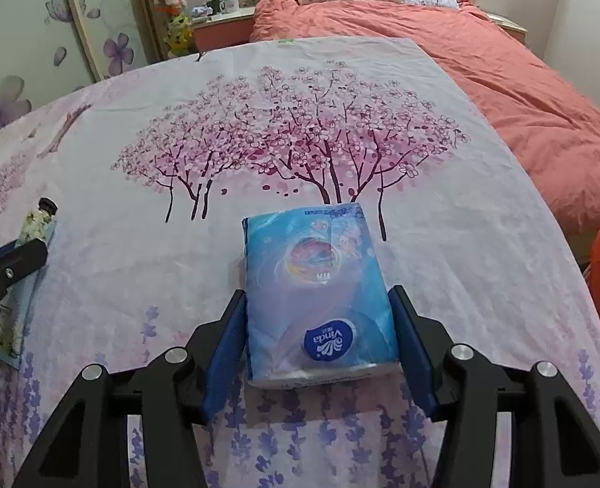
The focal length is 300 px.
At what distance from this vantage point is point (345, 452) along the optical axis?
0.298 feet

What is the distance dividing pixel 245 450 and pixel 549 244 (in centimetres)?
17.7

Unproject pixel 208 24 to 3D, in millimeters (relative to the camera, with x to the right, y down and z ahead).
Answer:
(-582, -1304, 1423)

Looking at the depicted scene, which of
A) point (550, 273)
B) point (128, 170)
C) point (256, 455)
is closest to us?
point (256, 455)

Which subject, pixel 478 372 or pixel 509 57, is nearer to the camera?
pixel 478 372

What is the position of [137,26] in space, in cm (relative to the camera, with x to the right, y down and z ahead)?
(-113.9, -141.4, 143.0)

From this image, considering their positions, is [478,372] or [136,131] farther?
[136,131]

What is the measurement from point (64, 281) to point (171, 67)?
0.288 m

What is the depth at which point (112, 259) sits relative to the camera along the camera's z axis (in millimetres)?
147

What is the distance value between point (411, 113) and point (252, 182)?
13.0 centimetres

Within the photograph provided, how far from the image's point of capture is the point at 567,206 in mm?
446

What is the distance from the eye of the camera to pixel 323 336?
9.6 centimetres

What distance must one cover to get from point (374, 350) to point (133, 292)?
0.116 meters

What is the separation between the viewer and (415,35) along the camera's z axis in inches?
39.61

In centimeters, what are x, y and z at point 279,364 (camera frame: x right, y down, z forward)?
(-0.7, 3.9, 9.4)

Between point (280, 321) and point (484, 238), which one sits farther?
point (484, 238)

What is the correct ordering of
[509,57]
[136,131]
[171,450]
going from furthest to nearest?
[509,57], [136,131], [171,450]

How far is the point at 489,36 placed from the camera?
1.041 meters

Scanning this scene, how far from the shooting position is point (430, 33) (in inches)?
40.57

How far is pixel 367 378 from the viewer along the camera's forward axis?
0.106 meters

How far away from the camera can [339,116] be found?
202 millimetres

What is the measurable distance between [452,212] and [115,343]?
0.182 meters

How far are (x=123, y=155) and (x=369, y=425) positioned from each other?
23.7 centimetres
